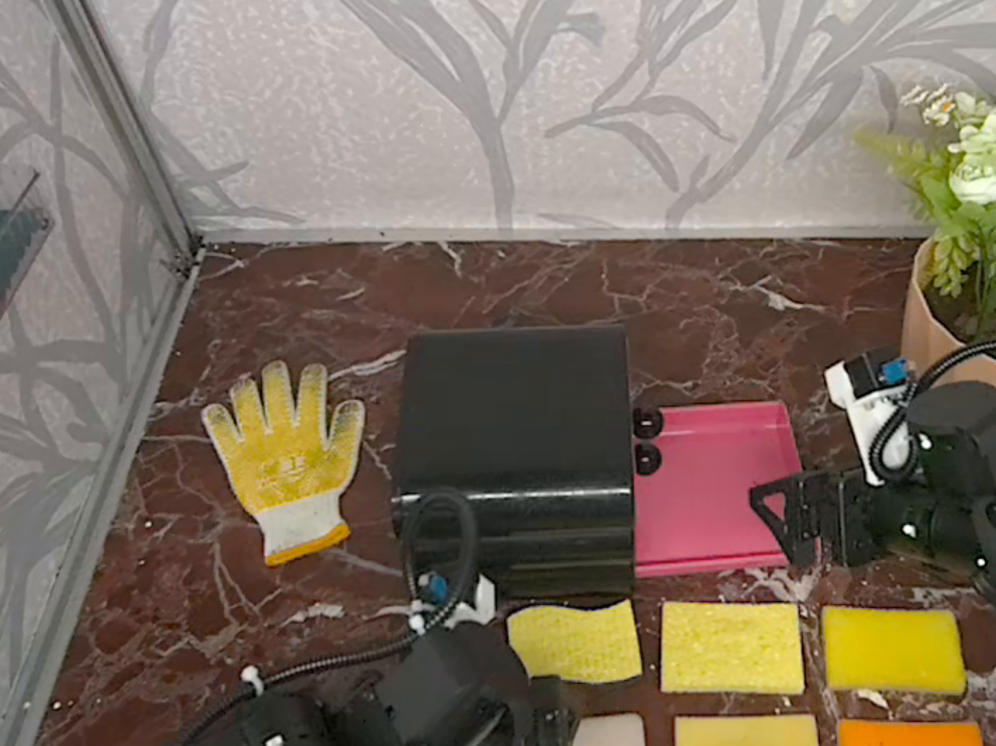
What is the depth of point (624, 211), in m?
1.250
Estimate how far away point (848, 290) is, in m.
1.187
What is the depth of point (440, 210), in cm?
125.0
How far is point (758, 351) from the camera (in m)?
1.125
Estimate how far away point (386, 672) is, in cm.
57.9
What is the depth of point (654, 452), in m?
0.925
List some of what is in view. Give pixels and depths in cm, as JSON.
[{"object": "bright yellow foam sponge", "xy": [919, 652], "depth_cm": 90.1}, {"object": "yellow cellulose sponge", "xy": [705, 648], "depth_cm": 90.1}]
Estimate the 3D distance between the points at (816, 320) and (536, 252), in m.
0.336
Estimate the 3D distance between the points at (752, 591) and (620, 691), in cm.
15.2
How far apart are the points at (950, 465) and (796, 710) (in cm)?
35.4
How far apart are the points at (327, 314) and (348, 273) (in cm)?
6.7
